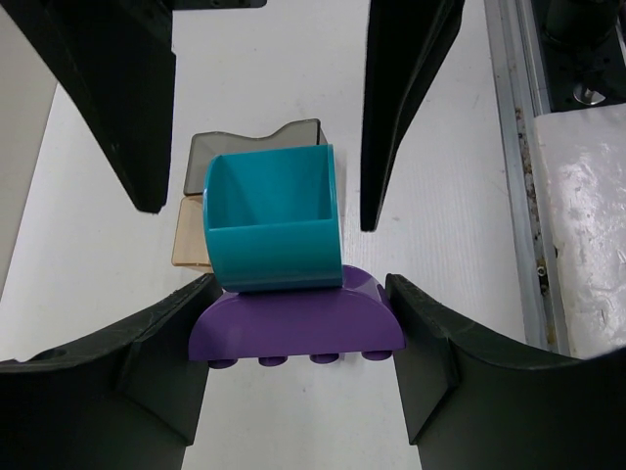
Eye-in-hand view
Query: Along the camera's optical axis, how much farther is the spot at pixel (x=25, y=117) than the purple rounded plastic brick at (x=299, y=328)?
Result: Just about 502 millimeters.
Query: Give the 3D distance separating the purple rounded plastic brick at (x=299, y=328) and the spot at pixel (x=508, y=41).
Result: roughly 489 millimeters
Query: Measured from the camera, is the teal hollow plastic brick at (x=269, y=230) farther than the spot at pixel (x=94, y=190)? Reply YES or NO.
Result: NO
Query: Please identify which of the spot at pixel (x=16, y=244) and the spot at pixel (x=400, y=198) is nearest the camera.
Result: The spot at pixel (x=400, y=198), it seems.
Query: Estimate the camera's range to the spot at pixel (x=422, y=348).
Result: Maybe 98 millimeters.
